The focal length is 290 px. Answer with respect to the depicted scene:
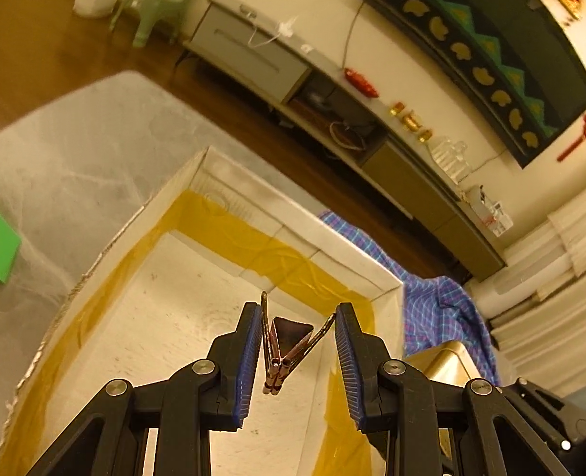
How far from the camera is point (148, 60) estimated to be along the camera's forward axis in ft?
4.030

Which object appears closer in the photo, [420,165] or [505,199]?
[420,165]

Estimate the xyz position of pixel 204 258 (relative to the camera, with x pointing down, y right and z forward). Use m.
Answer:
(0.022, -0.093, 0.299)

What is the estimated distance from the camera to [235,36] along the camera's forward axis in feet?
3.727

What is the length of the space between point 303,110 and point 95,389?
4.661ft

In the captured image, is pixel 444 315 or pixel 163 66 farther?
pixel 163 66

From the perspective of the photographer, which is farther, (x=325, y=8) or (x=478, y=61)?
(x=325, y=8)

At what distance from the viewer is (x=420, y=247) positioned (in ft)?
5.733

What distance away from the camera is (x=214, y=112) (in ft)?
4.276

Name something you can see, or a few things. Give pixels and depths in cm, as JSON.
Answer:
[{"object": "small bronze binder clip", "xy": [286, 351], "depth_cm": 11.8}]

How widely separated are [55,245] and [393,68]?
165.6cm

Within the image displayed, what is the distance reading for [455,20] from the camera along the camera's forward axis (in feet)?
3.242

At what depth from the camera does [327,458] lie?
203mm

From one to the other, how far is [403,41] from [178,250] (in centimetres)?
158.1

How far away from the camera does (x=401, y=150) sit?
130.9cm

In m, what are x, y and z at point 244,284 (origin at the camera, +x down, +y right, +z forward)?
(0.050, -0.052, 0.309)

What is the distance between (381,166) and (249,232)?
4.097 feet

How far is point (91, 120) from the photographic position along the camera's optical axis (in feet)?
0.984
